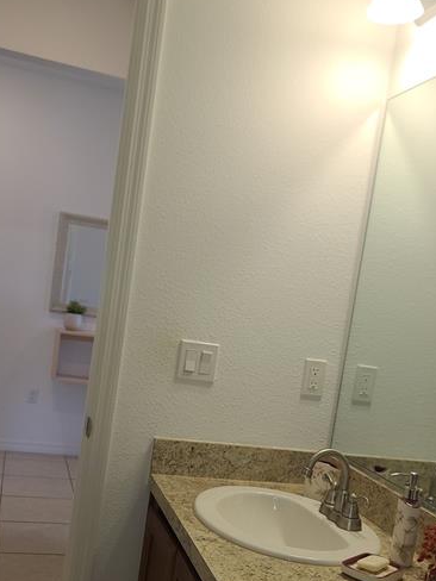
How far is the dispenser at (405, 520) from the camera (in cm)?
146.4
